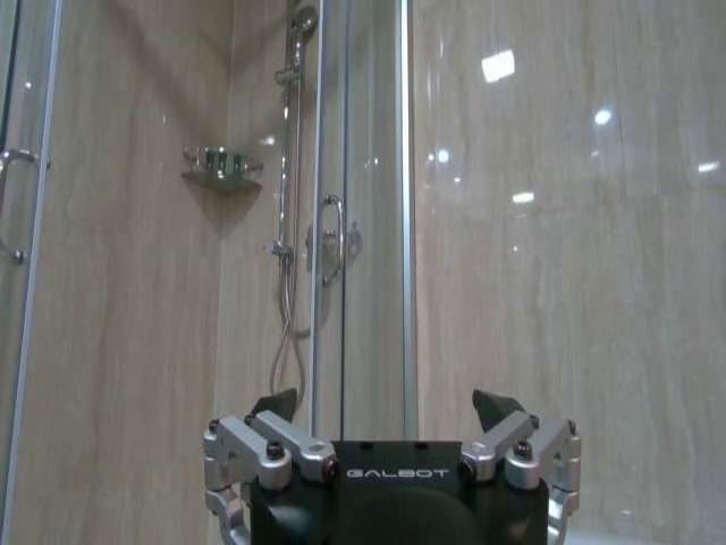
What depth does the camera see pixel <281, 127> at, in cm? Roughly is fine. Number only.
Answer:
145
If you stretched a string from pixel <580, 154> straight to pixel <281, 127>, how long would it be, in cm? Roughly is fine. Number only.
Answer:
103
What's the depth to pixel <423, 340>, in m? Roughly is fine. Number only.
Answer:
1.10
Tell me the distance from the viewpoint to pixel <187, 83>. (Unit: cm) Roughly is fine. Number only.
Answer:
142
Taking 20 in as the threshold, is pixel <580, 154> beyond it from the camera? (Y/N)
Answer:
Y.
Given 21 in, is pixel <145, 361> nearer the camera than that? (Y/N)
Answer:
N.
